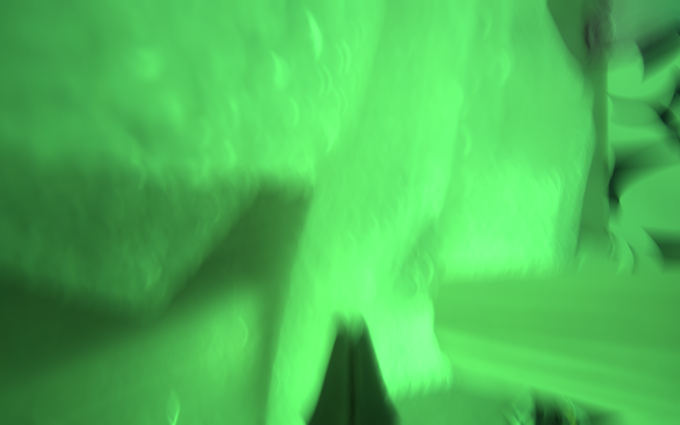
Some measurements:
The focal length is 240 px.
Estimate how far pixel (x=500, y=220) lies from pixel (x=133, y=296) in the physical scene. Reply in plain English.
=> Close to 24.9 centimeters.
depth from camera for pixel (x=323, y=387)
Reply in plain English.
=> Somewhere near 6.8 centimeters.
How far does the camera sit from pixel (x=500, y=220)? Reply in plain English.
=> Maybe 20.8 centimeters.
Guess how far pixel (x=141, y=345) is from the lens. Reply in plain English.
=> It's about 10.5 centimeters away.
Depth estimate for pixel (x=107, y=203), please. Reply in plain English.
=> It's roughly 8.9 centimeters from the lens.
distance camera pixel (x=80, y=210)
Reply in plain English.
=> I'd estimate 8.6 centimeters.
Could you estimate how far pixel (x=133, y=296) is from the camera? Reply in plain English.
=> About 9.8 centimeters from the camera.
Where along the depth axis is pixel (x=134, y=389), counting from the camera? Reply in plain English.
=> 10.4 centimeters from the camera.
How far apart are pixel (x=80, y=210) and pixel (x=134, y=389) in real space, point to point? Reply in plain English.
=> My estimate is 7.6 centimeters.
